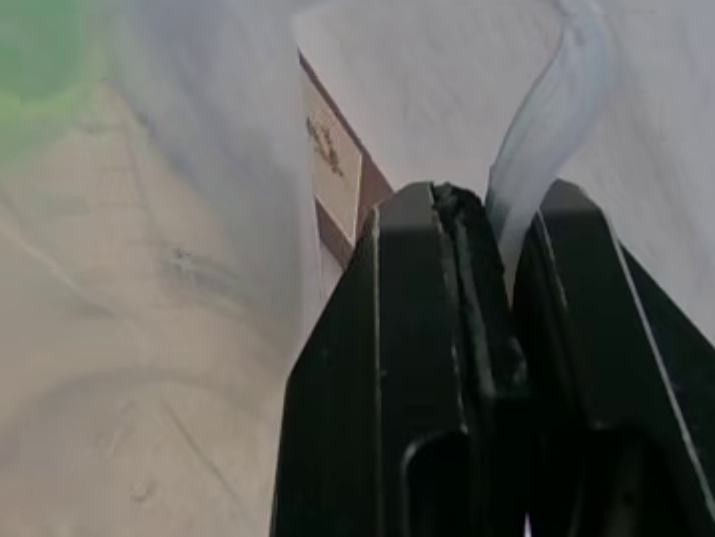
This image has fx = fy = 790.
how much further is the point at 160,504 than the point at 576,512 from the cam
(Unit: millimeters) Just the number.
166
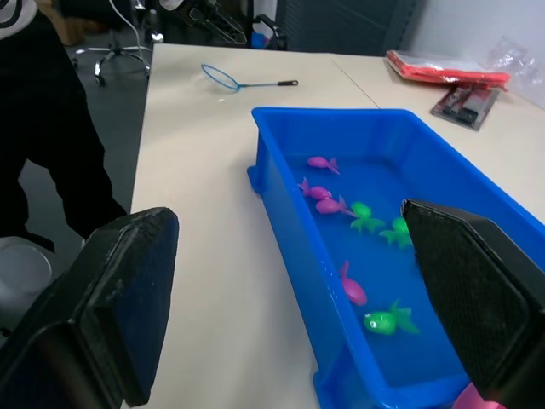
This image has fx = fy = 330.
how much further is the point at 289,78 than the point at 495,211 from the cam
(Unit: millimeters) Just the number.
335
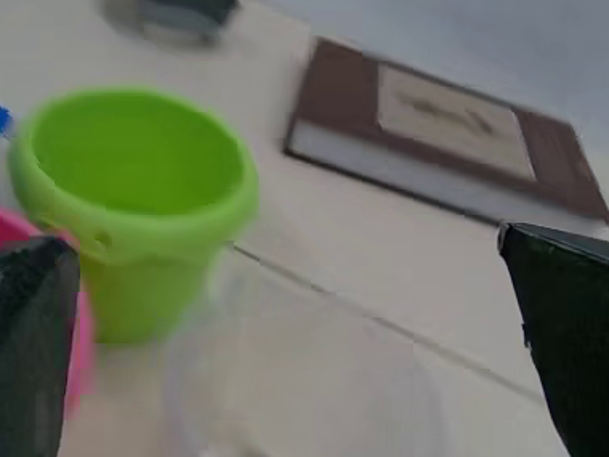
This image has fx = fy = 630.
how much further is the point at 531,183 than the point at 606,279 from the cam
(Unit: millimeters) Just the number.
444
